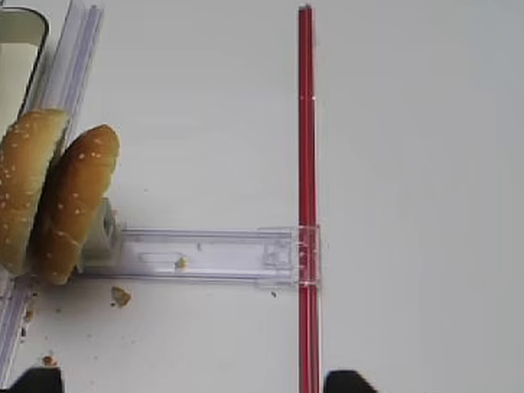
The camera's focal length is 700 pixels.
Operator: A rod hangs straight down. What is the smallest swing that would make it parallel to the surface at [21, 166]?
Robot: approximately 69 deg
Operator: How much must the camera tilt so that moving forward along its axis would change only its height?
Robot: approximately 39 deg
